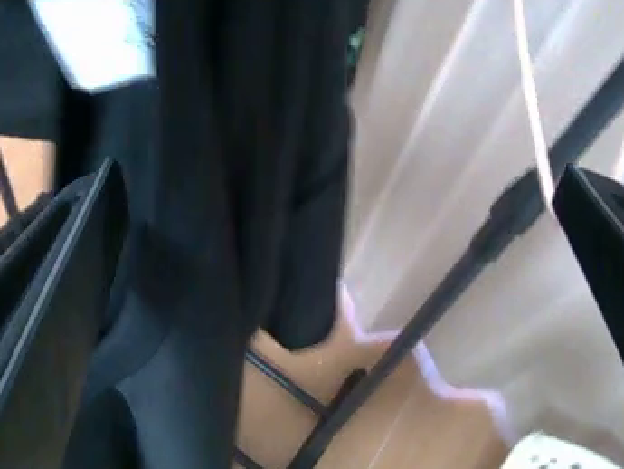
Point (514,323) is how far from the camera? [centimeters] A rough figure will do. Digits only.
99
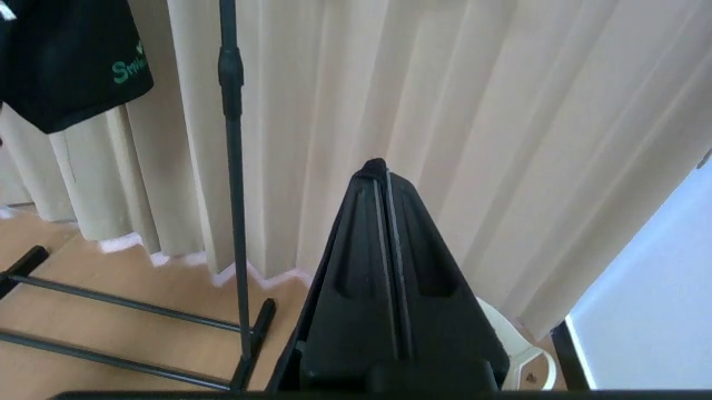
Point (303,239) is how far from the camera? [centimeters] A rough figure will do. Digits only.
105
